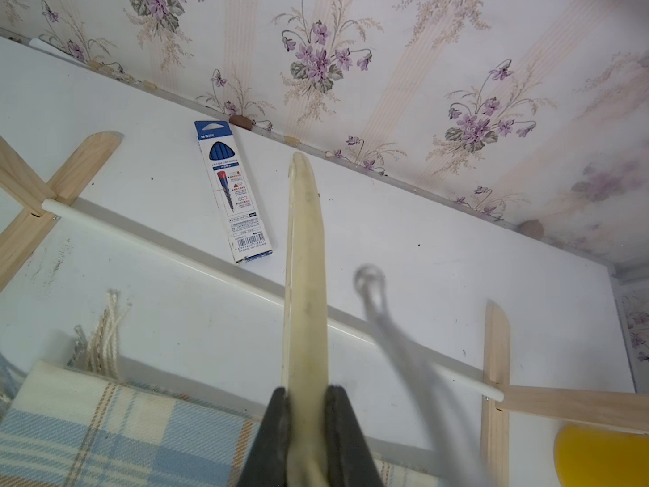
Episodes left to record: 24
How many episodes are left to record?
24 episodes
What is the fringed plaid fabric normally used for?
keeping warm or covering things
Point <170, 472> or the hook at <371, 281>, which one's closer? Answer in a sentence.
Comparing the hook at <371, 281> with point <170, 472>, the nearer to the camera is point <170, 472>.
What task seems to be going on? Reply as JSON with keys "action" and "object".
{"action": "holding or moving", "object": "long cream-coloured piece"}
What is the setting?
A white surface indoors, next to a wall with floral wallpaper.
